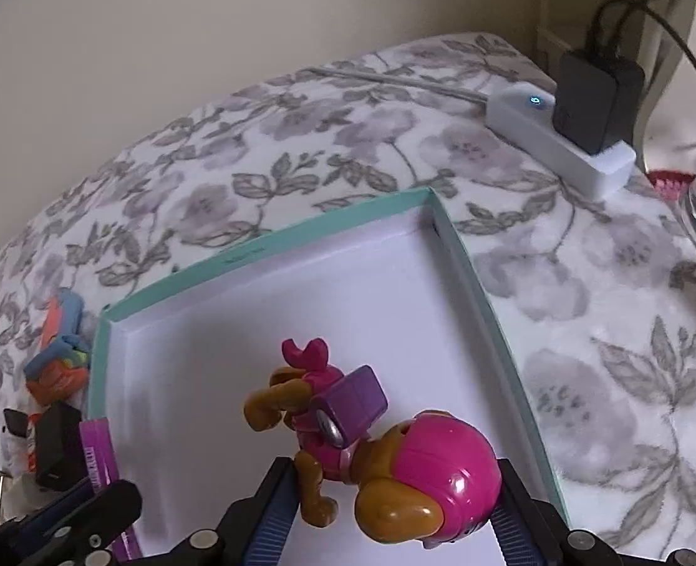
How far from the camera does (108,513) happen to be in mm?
106

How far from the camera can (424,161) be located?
0.269 meters

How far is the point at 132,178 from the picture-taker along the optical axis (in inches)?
14.79

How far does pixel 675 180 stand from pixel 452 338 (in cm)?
25.0

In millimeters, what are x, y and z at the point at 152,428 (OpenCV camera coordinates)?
(-123, 82, 202)

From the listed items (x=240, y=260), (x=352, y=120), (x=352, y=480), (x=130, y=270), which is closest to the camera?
(x=352, y=480)

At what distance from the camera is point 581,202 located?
0.726 feet

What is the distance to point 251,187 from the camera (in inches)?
11.74

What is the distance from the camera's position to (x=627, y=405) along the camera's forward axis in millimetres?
147

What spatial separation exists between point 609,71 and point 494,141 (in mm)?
118

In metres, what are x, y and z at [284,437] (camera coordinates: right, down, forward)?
(-0.033, 0.076, 0.180)

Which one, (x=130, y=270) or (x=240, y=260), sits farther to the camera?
(x=130, y=270)

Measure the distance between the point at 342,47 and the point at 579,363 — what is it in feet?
1.422

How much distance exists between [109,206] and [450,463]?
16.48 inches

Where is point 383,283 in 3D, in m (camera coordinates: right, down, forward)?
(0.020, 0.000, 0.215)

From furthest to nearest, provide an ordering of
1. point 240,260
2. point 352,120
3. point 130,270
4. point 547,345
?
point 352,120
point 130,270
point 240,260
point 547,345

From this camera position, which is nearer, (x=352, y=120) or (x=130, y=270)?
(x=130, y=270)

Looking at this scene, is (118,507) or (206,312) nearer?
(118,507)

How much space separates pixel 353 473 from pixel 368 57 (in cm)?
43.7

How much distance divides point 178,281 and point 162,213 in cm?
12.5

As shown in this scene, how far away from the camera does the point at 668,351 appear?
0.155 metres

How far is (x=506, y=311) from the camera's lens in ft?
0.628

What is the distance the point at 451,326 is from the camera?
19.1 cm
